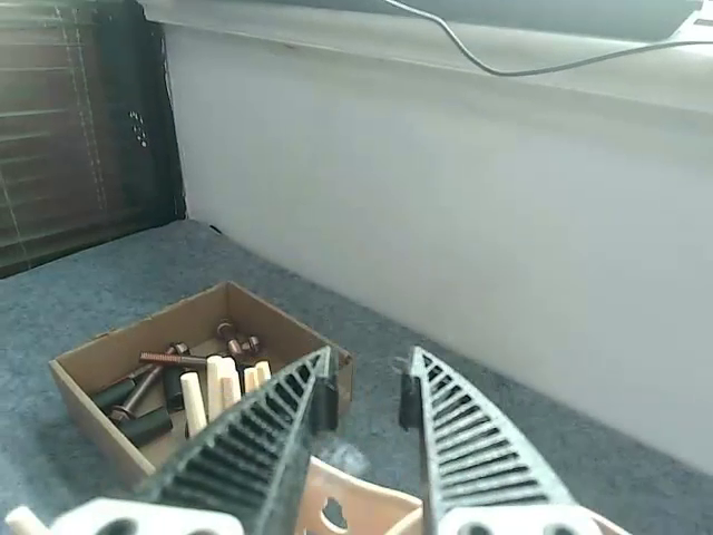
the spot at column 189, row 31 camera range ... 523 mm
the plain white wall at column 468, row 223 z-depth ... 401 mm
range to the spot at column 277, row 243 ... 570 mm
the spot at column 686, row 317 camera range ... 325 mm
the spot at column 450, row 169 depth (from camera) ... 393 mm
